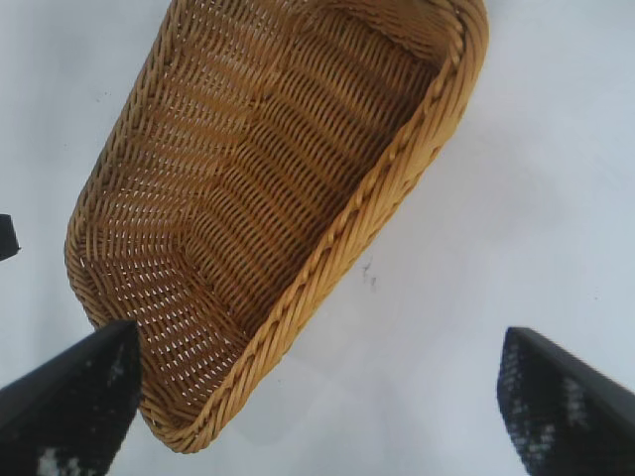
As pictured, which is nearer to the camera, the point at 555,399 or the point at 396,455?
the point at 555,399

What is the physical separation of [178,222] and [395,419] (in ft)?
0.671

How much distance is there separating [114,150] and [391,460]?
0.836ft

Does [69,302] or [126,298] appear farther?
[69,302]

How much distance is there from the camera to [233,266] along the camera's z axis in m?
0.363

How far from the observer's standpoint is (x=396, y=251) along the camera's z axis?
11.79 inches

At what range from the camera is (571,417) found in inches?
3.64

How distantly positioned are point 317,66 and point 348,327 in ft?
0.556

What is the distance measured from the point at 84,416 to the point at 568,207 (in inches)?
9.16

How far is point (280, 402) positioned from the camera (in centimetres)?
33.8

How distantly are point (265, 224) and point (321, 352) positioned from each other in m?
0.094

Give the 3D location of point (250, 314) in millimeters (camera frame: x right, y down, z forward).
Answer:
(-49, 61, 354)

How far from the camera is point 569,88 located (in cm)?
25.6

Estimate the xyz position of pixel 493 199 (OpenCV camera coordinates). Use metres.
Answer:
(0.092, -0.014, 0.271)

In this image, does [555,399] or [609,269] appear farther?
[609,269]

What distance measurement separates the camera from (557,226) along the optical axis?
0.254 m

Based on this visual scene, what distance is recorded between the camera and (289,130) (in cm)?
34.3

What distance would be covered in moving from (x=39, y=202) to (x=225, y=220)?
25.3 centimetres

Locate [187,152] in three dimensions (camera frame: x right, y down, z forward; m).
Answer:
(-0.094, -0.053, 0.357)

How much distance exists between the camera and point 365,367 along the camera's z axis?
0.305 m

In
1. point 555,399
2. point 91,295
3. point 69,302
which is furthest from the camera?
point 69,302

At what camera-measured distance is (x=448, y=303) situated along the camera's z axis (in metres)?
0.281

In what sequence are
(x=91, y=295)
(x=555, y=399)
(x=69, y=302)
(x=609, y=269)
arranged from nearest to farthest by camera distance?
(x=555, y=399), (x=609, y=269), (x=91, y=295), (x=69, y=302)
